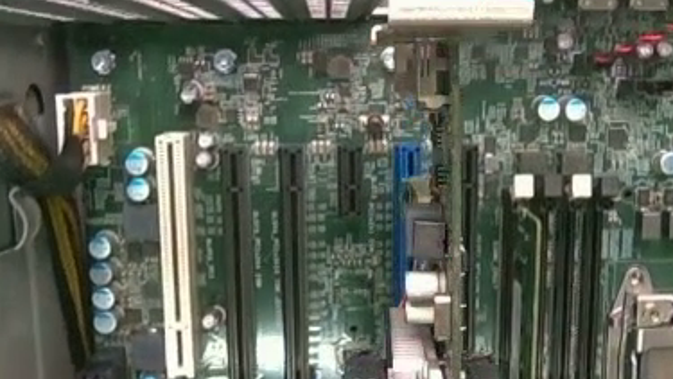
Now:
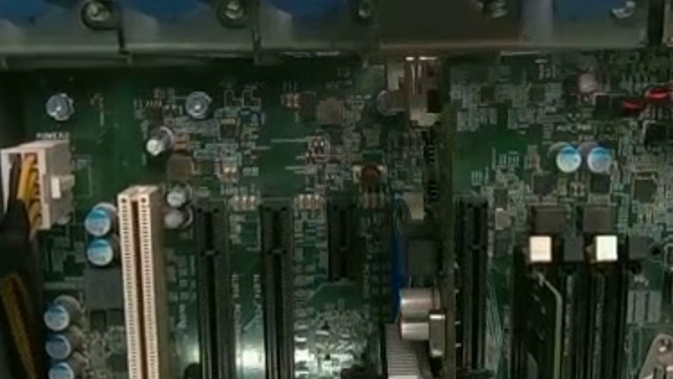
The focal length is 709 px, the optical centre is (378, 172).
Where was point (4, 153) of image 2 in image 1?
[59, 98]
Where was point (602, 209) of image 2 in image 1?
[579, 155]
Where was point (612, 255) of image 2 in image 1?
[587, 193]
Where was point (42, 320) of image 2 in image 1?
[87, 249]
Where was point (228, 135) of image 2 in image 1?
[250, 88]
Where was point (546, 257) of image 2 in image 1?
[529, 194]
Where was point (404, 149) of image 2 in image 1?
[405, 101]
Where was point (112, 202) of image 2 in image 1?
[149, 145]
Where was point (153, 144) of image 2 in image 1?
[185, 94]
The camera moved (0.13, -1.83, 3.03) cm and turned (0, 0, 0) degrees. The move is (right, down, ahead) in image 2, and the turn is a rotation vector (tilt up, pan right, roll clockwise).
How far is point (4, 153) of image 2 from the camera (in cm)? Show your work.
Match in image 1: (59, 98)
Lens distortion: small
Corrected for the turn = (59, 98) rotated by (0, 0, 0) degrees = (59, 98)
Disparity in x = 59 − 4 = 55 px
Pixels from centre = 59 − 378 = -319 px
Depth = (focal length × move right − pixels from centre × move ahead) / disparity = (709 × 0.13 − (-319) × 3.03) / 55 = (92.17 − (-966.57)) / 55 = 1058.74 / 55 = 19.2 cm
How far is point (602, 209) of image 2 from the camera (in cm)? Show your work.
Match in image 1: (579, 155)
Lens distortion: small
Corrected for the turn = (579, 155) rotated by (0, 0, 0) degrees = (579, 155)
Disparity in y = 155 − 209 = -54 px
Pixels from centre = 155 − 172 = -17 px
Depth = (focal length × move down − pixels from centre × move ahead) / disparity = (709 × (-1.83) − (-17) × 3.03) / (-54) = (-1297.47 − (-51.51)) / (-54) = -1245.96 / (-54) = 23.1 cm
